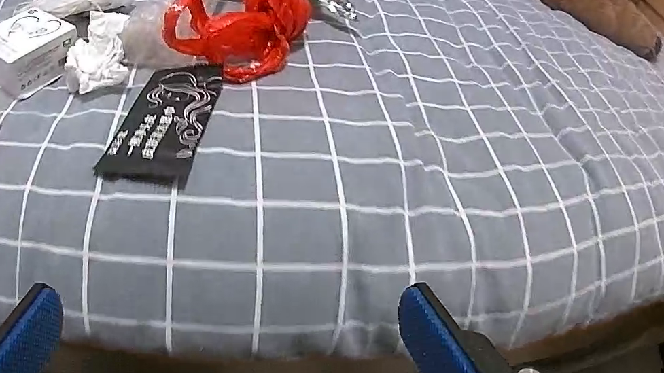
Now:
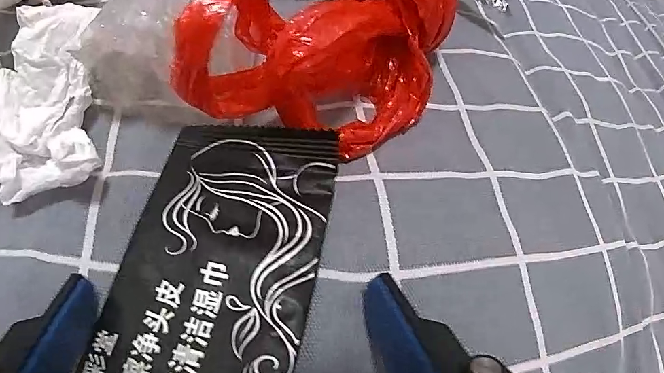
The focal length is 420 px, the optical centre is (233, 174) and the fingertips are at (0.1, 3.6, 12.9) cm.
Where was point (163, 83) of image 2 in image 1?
[158, 48]
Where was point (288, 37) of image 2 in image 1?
[208, 24]
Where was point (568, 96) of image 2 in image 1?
[396, 63]
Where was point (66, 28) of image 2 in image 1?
[114, 22]
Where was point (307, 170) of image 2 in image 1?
[211, 80]
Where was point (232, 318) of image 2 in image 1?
[176, 123]
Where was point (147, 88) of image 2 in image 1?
[151, 50]
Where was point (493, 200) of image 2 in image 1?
[316, 98]
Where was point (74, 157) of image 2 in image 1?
[116, 75]
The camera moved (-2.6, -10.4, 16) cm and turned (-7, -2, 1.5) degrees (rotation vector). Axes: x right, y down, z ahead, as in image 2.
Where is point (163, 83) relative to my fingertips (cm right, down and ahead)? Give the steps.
Same point in image 1: (158, 48)
Lens distortion: too large to triangulate
Depth by eye ≈ 14.2 cm
Right of the camera = (x - centre x) · depth / focal length = (163 - 233) · 14.2 / 420 = -2.4 cm
Down from the camera = (y - centre y) · depth / focal length = (83 - 174) · 14.2 / 420 = -3.1 cm
From the fingertips = (right, down, depth) - fingertips = (-2.4, -3.1, 14.2) - (0.1, 3.6, 12.9) = (-2.5, -6.7, 1.3) cm
Between the fingers? no
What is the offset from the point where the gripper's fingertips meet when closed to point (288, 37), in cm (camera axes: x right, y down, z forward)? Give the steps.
Same point in image 1: (208, 24)
Lens distortion: too large to triangulate
Depth by eye ≈ 11.8 cm
Right of the camera ≈ 1.6 cm
Down from the camera ≈ -4.0 cm
From the fingertips = (right, down, depth) - fingertips = (1.6, -4.0, 11.8) - (0.1, 3.6, 12.9) = (1.5, -7.6, -1.1) cm
Between the fingers? no
